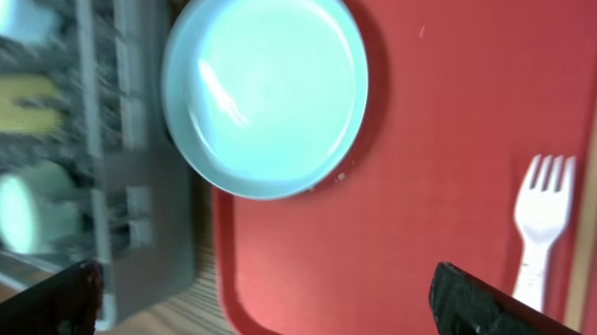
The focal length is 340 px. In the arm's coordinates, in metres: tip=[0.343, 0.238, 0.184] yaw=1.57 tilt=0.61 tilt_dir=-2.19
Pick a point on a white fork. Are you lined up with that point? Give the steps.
White fork: pixel (545, 196)
Going straight down, the gripper lands at: (393, 178)
Offset right in the image ≈ 0.091 m
Offset up in the image ≈ -0.002 m
Image right, in the arm's axes = (cos(yaw), sin(yaw)) = (cos(1.57), sin(1.57)) = (0.001, 1.000)
Image up, in the arm's axes = (-sin(yaw), cos(yaw)) = (-1.000, 0.001)
Move = offset right × image right + offset up × image up = 0.091 × (0.001, 1.000) + (-0.002) × (-1.000, 0.001) = (0.002, 0.091) m
Goal = tip + move = (0.343, 0.238) + (0.002, 0.091) = (0.345, 0.329) m
Distance to move = √(0.002² + 0.091²) = 0.091 m
Lined up (within 0.02 m)? 0.091 ≥ 0.02, so no
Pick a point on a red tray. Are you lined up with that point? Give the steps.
Red tray: pixel (484, 32)
Going straight down, the gripper lands at: (393, 178)
Offset right in the image ≈ 0.054 m
Offset up in the image ≈ 0.101 m
Image right, in the arm's axes = (cos(yaw), sin(yaw)) = (cos(1.57), sin(1.57)) = (0.001, 1.000)
Image up, in the arm's axes = (-sin(yaw), cos(yaw)) = (-1.000, 0.001)
Move = offset right × image right + offset up × image up = 0.054 × (0.001, 1.000) + 0.101 × (-1.000, 0.001) = (-0.101, 0.054) m
Goal = tip + move = (0.343, 0.238) + (-0.101, 0.054) = (0.242, 0.292) m
Distance to move = √((-0.101)² + 0.054²) = 0.115 m
Lined up (within 0.02 m)? 0.115 ≥ 0.02, so no
